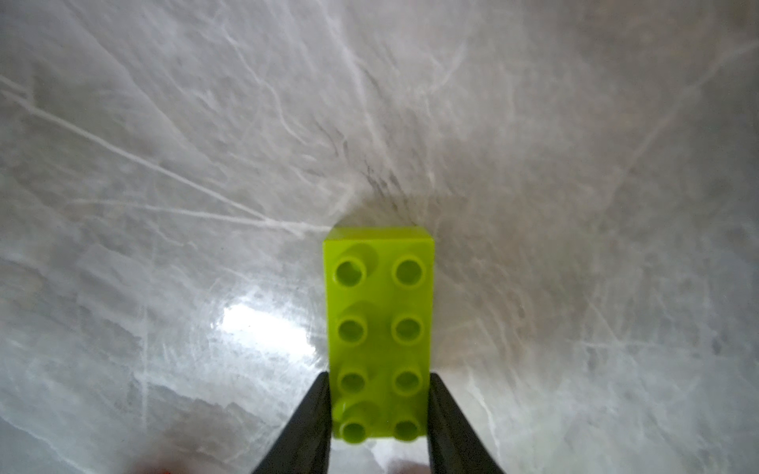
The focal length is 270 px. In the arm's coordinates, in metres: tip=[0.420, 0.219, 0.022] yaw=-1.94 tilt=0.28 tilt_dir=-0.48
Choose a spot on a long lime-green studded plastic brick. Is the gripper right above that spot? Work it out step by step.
Long lime-green studded plastic brick: at (378, 262)
Going straight down, the gripper lands at: (379, 388)
Error right in the picture: about -0.002 m
Error up in the picture: about 0.046 m
Picture right, in the arm's axes = (cos(yaw), sin(yaw)) = (cos(-1.94), sin(-1.94)) = (-0.361, -0.933)
Picture up, in the arm's axes = (-sin(yaw), cos(yaw)) = (0.933, -0.361)
Move = error right * picture right + error up * picture up = -0.002 * (-0.361, -0.933) + 0.046 * (0.933, -0.361) = (0.044, -0.015) m
Target = tip + move = (0.420, 0.219) + (0.044, -0.015) = (0.464, 0.204) m
Distance to move = sqrt(0.044^2 + (-0.015)^2) = 0.046 m
Lined up (within 0.02 m)? 0.046 >= 0.02, so no
